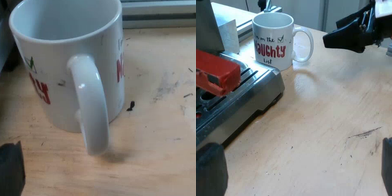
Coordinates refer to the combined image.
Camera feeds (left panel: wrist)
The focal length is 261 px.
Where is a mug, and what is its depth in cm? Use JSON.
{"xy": [66, 76], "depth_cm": 18.5}
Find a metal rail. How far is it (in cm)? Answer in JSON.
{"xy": [178, 10], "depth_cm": 31.9}
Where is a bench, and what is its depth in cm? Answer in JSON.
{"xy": [169, 119], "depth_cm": 23.7}
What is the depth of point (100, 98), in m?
0.162
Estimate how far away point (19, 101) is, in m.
0.266
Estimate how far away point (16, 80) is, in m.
0.288
